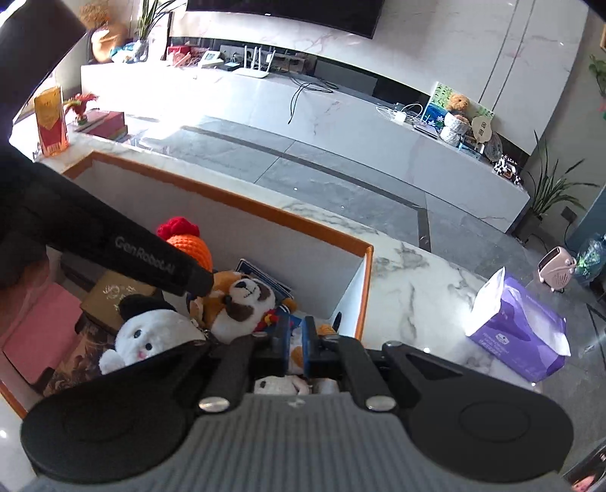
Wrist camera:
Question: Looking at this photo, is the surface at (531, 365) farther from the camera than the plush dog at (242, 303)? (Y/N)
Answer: Y

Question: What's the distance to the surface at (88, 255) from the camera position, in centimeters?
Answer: Approximately 10.0 cm

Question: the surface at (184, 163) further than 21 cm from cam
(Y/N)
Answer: Y

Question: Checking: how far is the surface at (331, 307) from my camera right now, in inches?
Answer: Approximately 10.6 in

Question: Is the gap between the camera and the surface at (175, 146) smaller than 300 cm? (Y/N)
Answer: Y

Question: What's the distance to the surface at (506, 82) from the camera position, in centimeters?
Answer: Approximately 107.7 cm

